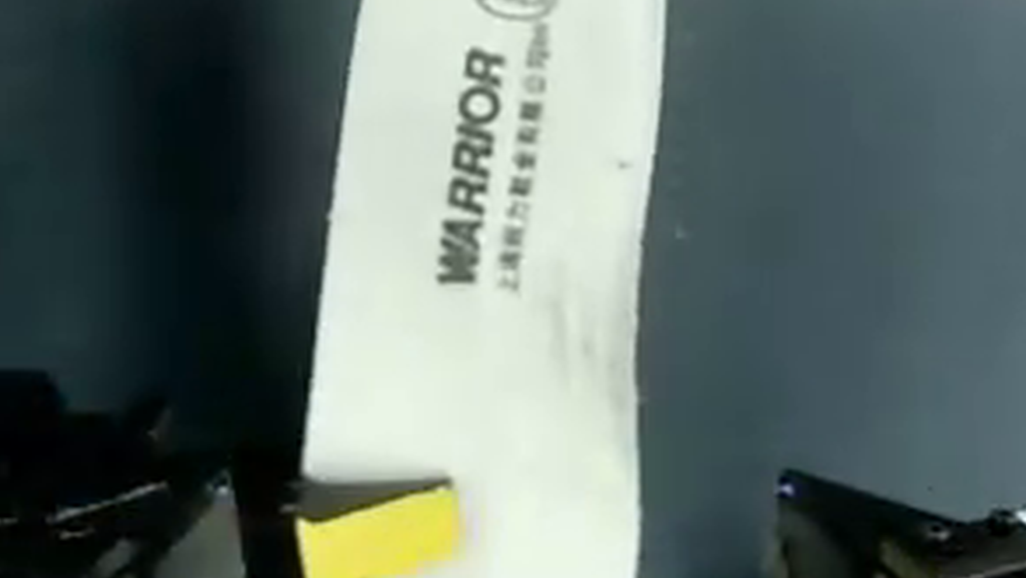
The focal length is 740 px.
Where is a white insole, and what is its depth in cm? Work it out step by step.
Location: (498, 131)
Opposite edges: (322, 305), (634, 320)
Size in pixels = sqrt((634 - 322)**2 + (320 - 305)**2) = 312 px
True size ~ 6.9 cm
Distance from the camera = focal length * true size / size in pixels = 740 * 6.9 / 312 = 16.4 cm
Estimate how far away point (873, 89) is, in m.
0.358
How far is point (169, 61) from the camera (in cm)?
34.1
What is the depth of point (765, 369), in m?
0.386
